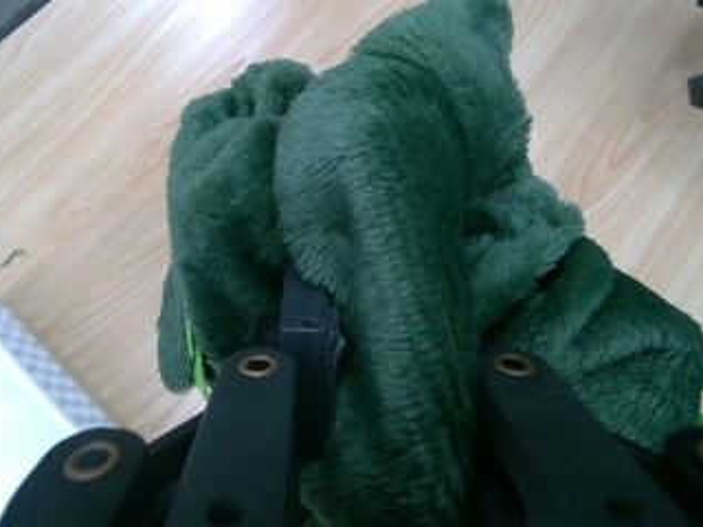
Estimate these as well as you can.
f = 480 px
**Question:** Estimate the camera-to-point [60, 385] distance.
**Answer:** Around 0.261 m.

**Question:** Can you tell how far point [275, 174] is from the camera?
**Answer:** Around 0.089 m.

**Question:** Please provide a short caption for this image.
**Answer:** A robotic gripper grasps a plush green cloth over a wood-grain surface.

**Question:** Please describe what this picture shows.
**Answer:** A dark gripper is holding a bunched piece of fluffy green fabric above a light wood-grain surface, with a pale object partly visible at the left edge.

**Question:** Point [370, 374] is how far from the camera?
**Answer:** Around 0.077 m.

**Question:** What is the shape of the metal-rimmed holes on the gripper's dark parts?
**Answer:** Round, like rings

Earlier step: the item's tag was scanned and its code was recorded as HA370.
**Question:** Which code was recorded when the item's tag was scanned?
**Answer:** The recorded code was HA370.

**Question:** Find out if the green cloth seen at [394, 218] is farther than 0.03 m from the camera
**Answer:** Yes.

